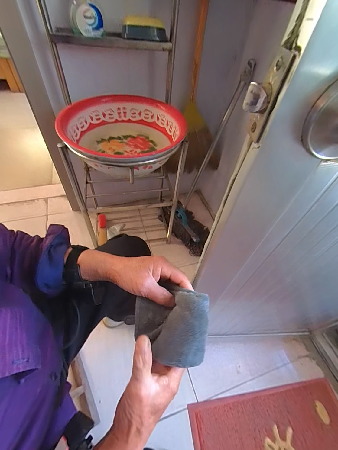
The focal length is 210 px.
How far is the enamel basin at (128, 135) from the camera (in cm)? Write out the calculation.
Edge pixels: (56, 132), (186, 132)
Physical span ≈ 43.2 cm
Span in the image = 186 - 56 = 130 px
Depth = focal length × physical span / span in the image = 210 × 43.2 / 130 = 69.8 cm
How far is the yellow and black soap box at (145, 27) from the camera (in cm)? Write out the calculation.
Edge pixels: (121, 27), (165, 31)
Physical span ≈ 13.4 cm
Span in the image = √((165 - 121)² + (31 - 27)²) = 44 px
Depth = focal length × physical span / span in the image = 210 × 13.4 / 44 = 64.0 cm
